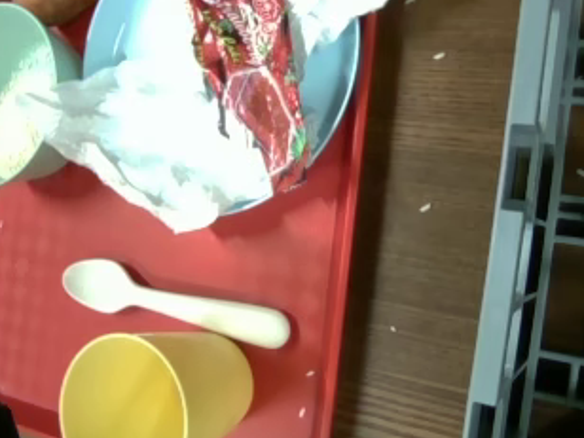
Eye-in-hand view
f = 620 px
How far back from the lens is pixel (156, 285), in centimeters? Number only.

38.6

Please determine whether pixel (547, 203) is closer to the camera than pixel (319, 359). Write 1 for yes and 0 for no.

1

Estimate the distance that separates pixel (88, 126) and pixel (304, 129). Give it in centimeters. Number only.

14.5

